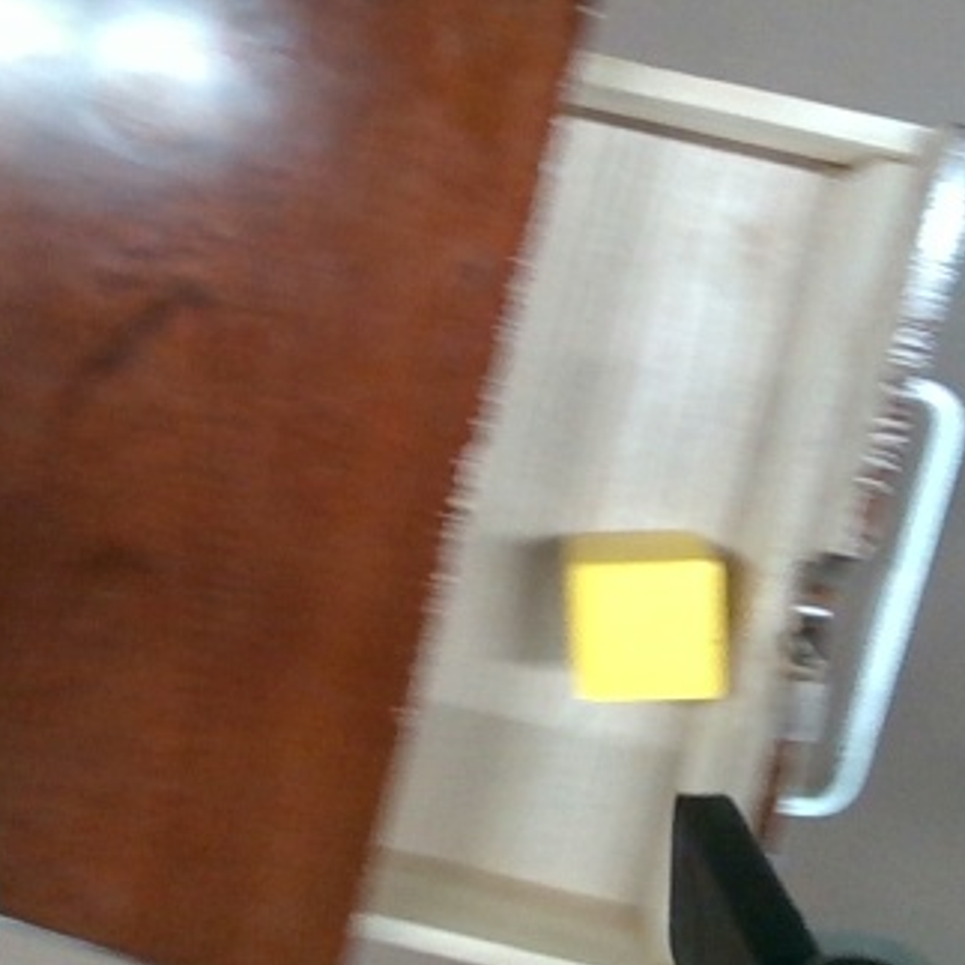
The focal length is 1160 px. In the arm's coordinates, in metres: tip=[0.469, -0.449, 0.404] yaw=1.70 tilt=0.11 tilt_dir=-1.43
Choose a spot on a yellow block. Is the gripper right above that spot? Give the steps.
Yellow block: pixel (643, 590)
Where the gripper would land: (440, 558)
Offset right in the image ≈ 0.066 m
Offset up in the image ≈ -0.019 m
Image right, in the arm's axes = (cos(yaw), sin(yaw)) = (cos(1.70), sin(1.70)) = (-0.129, 0.992)
Image up, in the arm's axes = (-sin(yaw), cos(yaw)) = (-0.992, -0.129)
Move = offset right × image right + offset up × image up = 0.066 × (-0.129, 0.992) + (-0.019) × (-0.992, -0.129) = (0.010, 0.068) m
Goal = tip + move = (0.469, -0.449) + (0.010, 0.068) = (0.479, -0.381) m
Length of the move = √(0.010² + 0.068²) = 0.069 m
Lined up (within 0.02 m)? 0.069 ≥ 0.02, so no
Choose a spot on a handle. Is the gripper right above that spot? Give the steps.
Handle: pixel (835, 799)
Where the gripper would land: (440, 558)
Offset right in the image ≈ 0.138 m
Offset up in the image ≈ -0.102 m
Image right, in the arm's axes = (cos(yaw), sin(yaw)) = (cos(1.70), sin(1.70)) = (-0.129, 0.992)
Image up, in the arm's axes = (-sin(yaw), cos(yaw)) = (-0.992, -0.129)
Move = offset right × image right + offset up × image up = 0.138 × (-0.129, 0.992) + (-0.102) × (-0.992, -0.129) = (0.083, 0.150) m
Goal = tip + move = (0.469, -0.449) + (0.083, 0.150) = (0.552, -0.299) m
Length of the move = √(0.083² + 0.150²) = 0.171 m
Lined up (within 0.02 m)? 0.171 ≥ 0.02, so no
